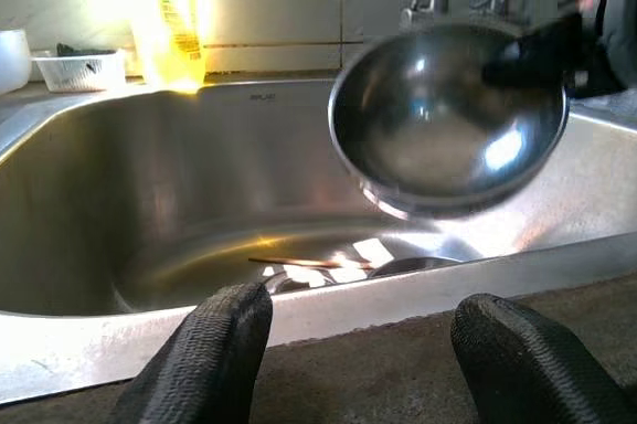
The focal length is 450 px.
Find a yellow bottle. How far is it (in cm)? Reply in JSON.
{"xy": [165, 24], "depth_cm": 47.3}
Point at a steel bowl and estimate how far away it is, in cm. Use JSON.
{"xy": [436, 144], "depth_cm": 30.4}
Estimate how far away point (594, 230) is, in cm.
38.3
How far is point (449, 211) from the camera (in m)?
0.268
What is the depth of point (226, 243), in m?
0.577
